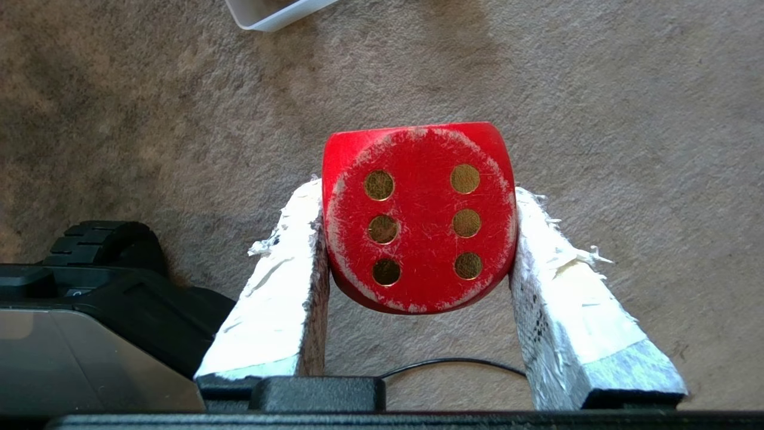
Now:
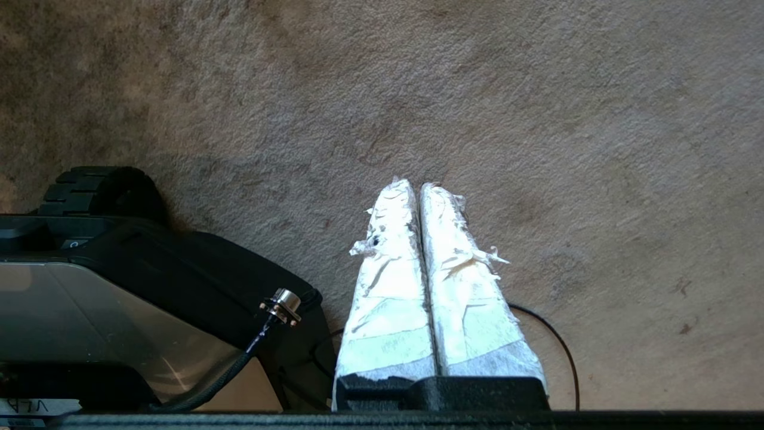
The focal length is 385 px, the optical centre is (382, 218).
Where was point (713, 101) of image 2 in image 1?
[687, 169]
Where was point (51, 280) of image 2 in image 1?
[52, 328]
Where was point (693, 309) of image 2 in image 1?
[694, 374]
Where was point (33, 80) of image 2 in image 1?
[56, 141]
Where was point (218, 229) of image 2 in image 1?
[216, 285]
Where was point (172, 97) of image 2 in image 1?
[183, 158]
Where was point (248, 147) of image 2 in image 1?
[251, 206]
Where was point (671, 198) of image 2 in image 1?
[659, 260]
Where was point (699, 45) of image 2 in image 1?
[668, 120]
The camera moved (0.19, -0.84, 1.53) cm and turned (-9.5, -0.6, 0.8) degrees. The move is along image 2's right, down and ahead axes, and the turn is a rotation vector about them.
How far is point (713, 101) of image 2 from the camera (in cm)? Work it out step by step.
Match in image 1: (687, 169)
Lens distortion: small
Without the rotation = (687, 169) rotated by (9.5, 0.6, -0.8) degrees = (704, 97)
Shift in x = 704 - 713 = -9 px, too small to triangulate
Depth by eye ≈ 46.0 cm
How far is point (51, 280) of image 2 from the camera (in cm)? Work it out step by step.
Match in image 1: (52, 328)
Lens distortion: small
Without the rotation = (52, 328) rotated by (9.5, 0.6, -0.8) degrees = (71, 265)
Shift in x = 71 - 51 = 20 px
Pixels from centre = 71 - 382 = -311 px
Depth = (focal length * move right - pixels from centre * move ahead) / shift = (385 * 0.19 - (-311) * 1.53) / 20 = (73.15 - (-475.83)) / 20 = 548.98 / 20 = 27.4 cm
